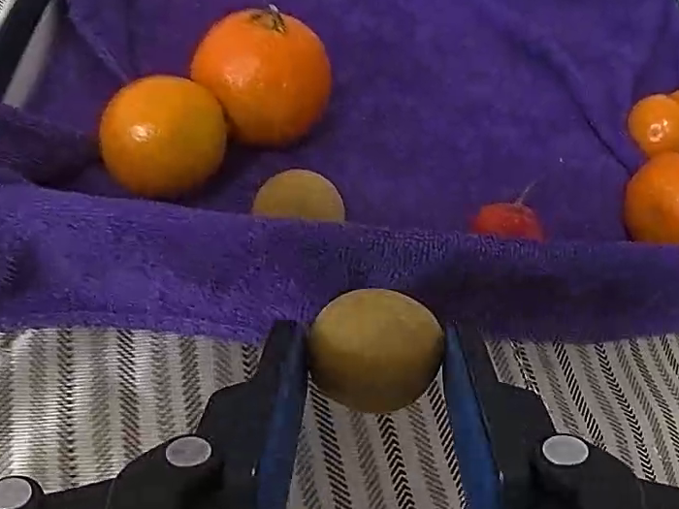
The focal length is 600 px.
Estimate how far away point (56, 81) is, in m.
0.172
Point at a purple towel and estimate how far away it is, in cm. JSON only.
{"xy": [493, 57], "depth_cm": 26.0}
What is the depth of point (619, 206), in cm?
22.1
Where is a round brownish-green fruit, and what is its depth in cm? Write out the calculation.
Location: (374, 346)
Edges: (351, 407), (396, 292)
Apparent span = √((396 − 351)² + (407 − 292)²) = 123 px
True span ≈ 2.5 cm
Distance from the camera = focal length × true span ÷ apparent span = 600 × 2.5 ÷ 123 = 12.2 cm
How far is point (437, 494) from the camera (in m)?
0.136
